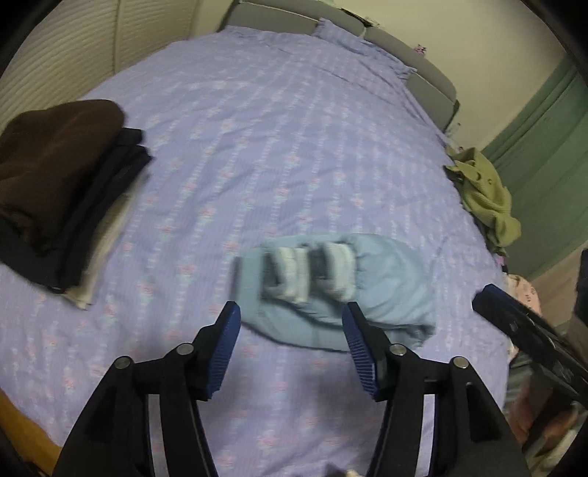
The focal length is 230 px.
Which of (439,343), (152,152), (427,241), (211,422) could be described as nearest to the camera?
(211,422)

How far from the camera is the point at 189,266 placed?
28.3 cm

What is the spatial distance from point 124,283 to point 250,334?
0.616 ft

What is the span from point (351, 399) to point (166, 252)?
344mm

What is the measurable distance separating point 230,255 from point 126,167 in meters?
0.199

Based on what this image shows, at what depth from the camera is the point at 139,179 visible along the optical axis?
0.971ft

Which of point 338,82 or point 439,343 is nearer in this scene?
point 439,343

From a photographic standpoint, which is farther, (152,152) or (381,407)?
(152,152)

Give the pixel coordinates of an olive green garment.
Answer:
(485, 198)

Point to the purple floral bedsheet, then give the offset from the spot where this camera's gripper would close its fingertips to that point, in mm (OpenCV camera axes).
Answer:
(276,128), offset (-32, -304, 324)

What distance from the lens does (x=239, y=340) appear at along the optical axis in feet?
0.875

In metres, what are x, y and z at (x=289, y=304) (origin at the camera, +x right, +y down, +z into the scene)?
(-0.002, 0.070, 0.282)

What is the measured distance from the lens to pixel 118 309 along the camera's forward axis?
228 millimetres

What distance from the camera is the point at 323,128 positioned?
0.520 metres

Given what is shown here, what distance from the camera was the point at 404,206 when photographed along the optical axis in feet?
1.666

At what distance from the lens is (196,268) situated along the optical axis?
0.935 ft

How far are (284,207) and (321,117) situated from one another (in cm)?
35.3

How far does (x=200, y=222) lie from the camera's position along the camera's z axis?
308 mm

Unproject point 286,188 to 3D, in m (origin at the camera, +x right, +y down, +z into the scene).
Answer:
(-0.008, -0.107, 0.389)
